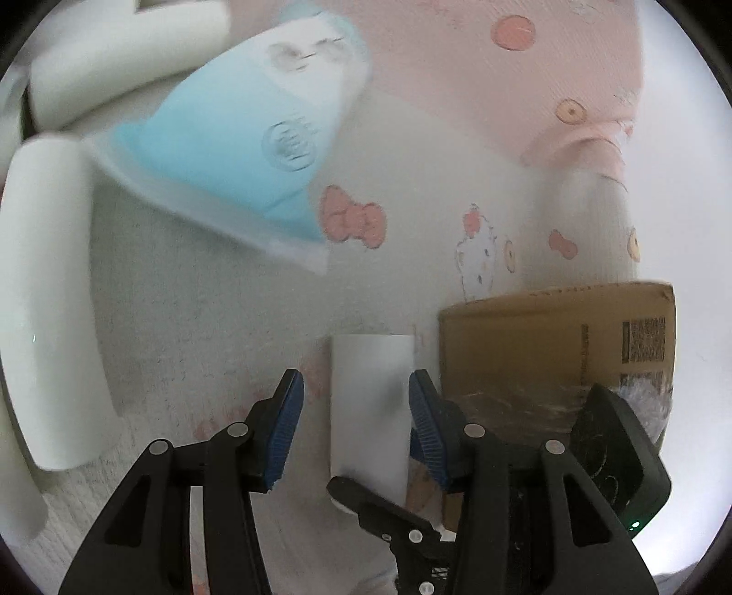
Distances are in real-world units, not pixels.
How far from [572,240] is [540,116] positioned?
226 mm

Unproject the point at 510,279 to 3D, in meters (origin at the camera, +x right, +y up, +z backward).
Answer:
(0.237, 0.039, -0.402)

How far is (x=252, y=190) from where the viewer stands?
0.292 ft

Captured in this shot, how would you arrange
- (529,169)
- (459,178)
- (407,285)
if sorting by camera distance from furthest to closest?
(529,169) > (459,178) > (407,285)

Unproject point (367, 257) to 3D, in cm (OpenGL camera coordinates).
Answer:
(0.4, 3.1, -18.7)

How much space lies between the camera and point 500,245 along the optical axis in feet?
1.244

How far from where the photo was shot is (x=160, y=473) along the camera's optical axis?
51 millimetres

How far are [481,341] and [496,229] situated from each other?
0.766 ft

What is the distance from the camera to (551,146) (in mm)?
359

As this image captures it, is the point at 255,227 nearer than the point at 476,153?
Yes

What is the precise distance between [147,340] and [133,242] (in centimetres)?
4.3

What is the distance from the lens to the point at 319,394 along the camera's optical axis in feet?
0.502

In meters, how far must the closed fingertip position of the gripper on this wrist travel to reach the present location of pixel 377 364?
0.013

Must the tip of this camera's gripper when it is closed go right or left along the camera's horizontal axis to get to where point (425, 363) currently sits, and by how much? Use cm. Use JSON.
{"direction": "right", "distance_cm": 5.4}

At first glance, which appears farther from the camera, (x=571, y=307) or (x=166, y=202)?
(x=571, y=307)

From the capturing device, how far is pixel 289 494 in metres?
0.132

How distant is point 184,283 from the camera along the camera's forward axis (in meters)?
0.106

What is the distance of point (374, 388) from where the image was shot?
138mm

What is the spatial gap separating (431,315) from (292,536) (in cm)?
20.3

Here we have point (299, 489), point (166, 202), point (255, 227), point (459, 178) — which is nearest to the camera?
point (166, 202)

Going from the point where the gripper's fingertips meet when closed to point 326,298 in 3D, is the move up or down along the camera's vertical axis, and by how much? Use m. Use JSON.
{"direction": "up", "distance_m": 0.038}

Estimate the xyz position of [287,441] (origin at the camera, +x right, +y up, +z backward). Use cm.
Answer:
(-2.6, -4.8, -8.7)

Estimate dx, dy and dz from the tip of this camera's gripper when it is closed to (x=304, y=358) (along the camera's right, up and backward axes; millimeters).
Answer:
(-31, 5, -18)

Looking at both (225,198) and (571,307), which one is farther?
(571,307)

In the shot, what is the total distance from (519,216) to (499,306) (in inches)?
12.71

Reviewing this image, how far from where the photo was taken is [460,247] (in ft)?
0.931

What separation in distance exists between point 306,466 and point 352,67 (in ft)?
0.754
